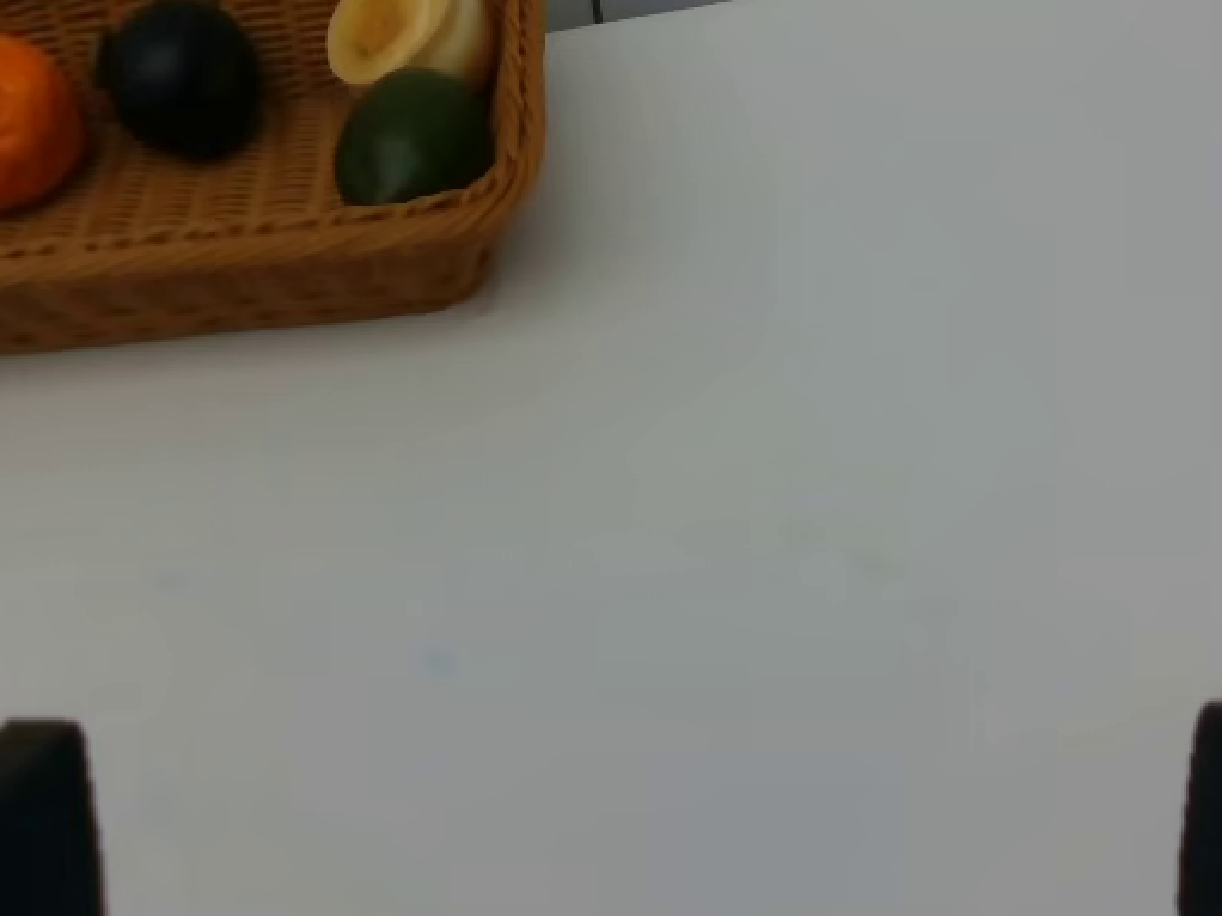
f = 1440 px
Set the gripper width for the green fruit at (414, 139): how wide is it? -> 5.7 cm
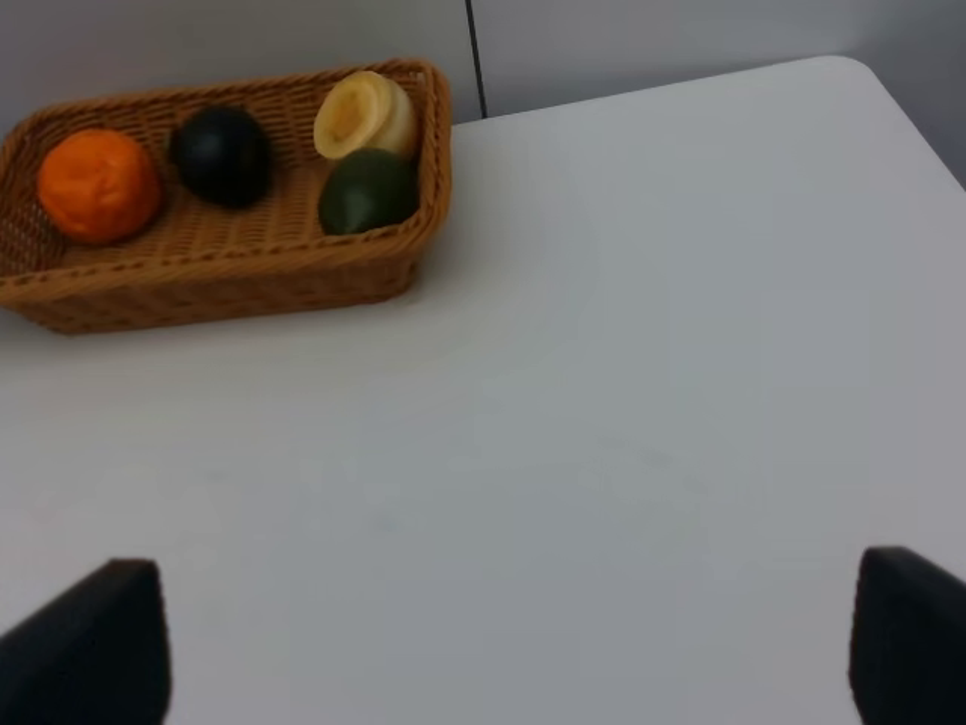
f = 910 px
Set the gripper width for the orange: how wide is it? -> 7.2 cm
